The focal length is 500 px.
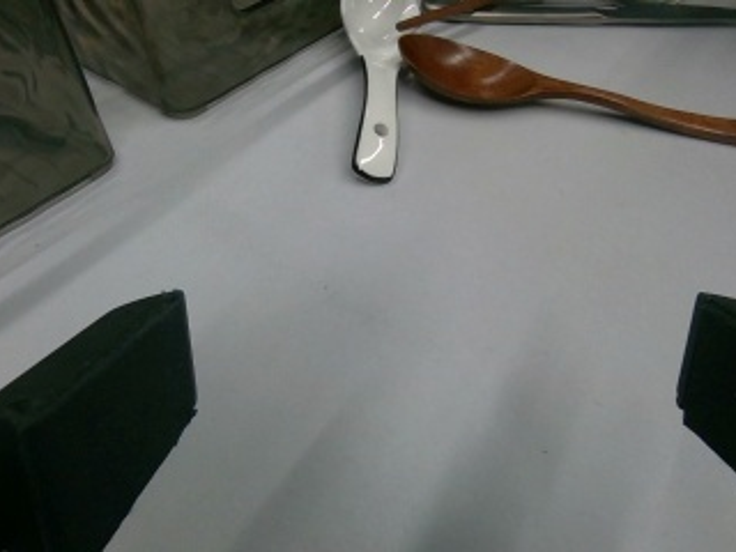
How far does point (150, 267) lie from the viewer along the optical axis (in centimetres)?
16.3

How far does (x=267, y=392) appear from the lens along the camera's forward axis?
14.0 centimetres

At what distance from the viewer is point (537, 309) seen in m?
0.16

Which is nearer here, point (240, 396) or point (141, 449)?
point (141, 449)

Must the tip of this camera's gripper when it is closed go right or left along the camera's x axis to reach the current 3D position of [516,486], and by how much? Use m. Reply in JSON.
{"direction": "right", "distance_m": 0.023}

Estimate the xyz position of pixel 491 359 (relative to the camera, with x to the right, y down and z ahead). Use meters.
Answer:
(0.038, 0.026, 0.151)

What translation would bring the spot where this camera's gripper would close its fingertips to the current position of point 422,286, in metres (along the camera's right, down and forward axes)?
(0.003, -0.003, 0.054)

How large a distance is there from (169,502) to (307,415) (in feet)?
0.13

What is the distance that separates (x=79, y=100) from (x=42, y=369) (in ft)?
0.45

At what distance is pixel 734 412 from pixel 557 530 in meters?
0.07

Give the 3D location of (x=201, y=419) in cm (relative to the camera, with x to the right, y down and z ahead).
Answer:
(-4.4, 3.8, 13.4)

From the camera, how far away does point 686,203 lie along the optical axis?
0.662 ft

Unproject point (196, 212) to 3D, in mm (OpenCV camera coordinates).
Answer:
(-61, -23, 180)

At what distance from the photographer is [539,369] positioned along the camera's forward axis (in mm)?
150

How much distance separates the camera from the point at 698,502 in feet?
0.42

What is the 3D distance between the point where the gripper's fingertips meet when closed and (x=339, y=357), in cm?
4.6

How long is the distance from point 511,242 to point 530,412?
66 millimetres

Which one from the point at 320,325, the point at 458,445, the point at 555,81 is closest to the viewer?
the point at 458,445

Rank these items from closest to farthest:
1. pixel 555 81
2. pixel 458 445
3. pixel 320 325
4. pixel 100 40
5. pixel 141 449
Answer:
1. pixel 141 449
2. pixel 458 445
3. pixel 320 325
4. pixel 100 40
5. pixel 555 81

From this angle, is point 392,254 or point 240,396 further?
point 392,254

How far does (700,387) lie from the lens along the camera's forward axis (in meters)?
0.08

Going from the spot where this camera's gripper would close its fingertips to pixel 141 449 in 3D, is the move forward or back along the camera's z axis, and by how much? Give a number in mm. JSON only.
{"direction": "back", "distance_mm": 39}

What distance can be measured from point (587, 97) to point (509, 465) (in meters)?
0.18

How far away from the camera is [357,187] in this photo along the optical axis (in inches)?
7.60

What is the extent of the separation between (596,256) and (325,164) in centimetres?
11.0

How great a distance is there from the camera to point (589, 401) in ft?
0.47

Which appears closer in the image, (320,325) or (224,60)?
(320,325)
